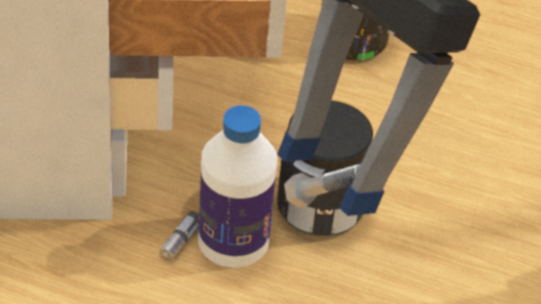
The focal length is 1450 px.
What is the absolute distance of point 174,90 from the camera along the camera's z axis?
1.386m

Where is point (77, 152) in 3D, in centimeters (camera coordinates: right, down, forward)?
(-16.1, 0.0, 120.6)

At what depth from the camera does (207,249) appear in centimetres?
124.1

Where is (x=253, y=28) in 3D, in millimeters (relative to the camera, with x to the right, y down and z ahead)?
(-14, -97, 1139)

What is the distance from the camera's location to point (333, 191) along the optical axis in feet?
4.018

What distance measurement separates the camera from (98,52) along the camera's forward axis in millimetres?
1125

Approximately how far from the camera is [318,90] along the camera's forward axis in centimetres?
93.3

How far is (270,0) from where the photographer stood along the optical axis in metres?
1.119

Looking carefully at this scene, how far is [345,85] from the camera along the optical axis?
4.615 feet

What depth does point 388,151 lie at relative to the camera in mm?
890

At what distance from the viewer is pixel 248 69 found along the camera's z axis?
1.413 m
